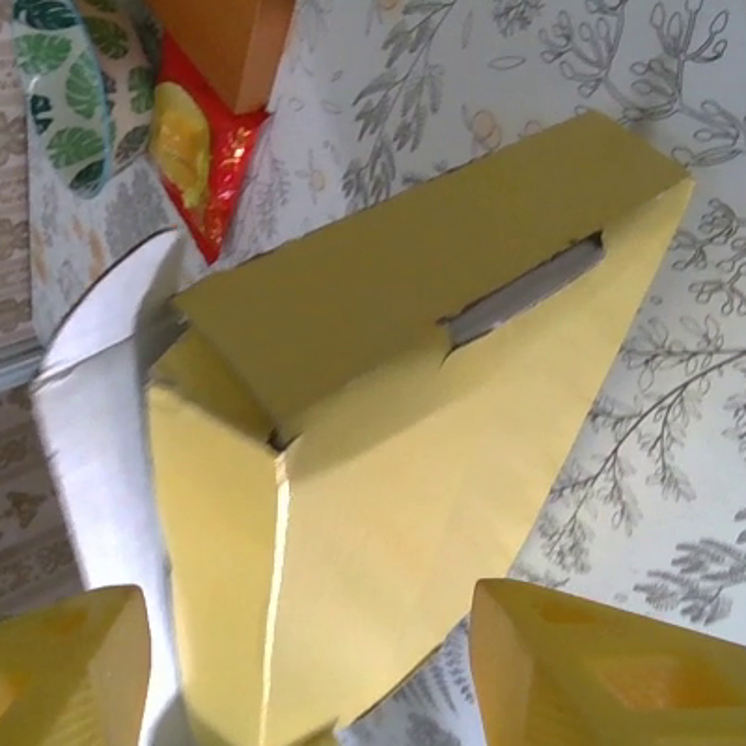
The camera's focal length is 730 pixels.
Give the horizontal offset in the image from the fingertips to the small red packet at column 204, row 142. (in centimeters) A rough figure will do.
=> 5 cm to the left
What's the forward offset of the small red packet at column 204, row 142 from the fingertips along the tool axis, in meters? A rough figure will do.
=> about 0.30 m
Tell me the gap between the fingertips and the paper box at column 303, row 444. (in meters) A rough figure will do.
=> about 0.03 m
